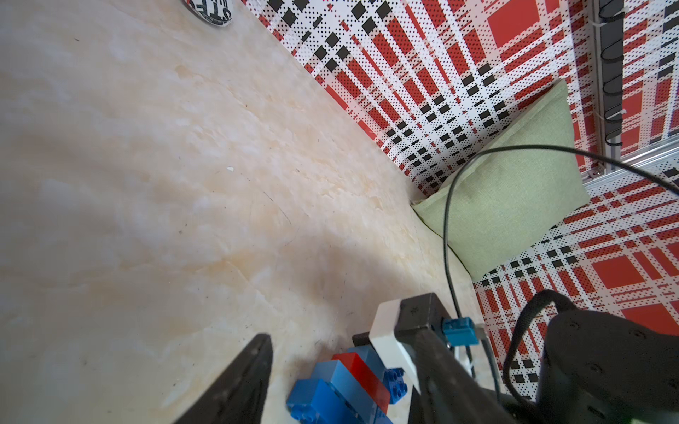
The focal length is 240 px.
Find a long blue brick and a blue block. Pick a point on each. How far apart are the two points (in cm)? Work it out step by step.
Long blue brick: pixel (366, 352), depth ≈ 24.9 cm
Blue block: pixel (314, 404), depth ≈ 18.7 cm
Gap in the image plane ≈ 4.7 cm
Depth gap = 24.9 − 18.7 = 6.2 cm
Total distance = √(gap in the image plane² + depth gap²) = √(4.7² + 6.2²) = 7.8 cm
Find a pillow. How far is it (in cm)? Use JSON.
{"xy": [517, 190], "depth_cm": 56.7}
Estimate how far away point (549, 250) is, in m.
0.735
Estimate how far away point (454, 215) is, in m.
0.592
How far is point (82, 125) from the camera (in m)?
0.171
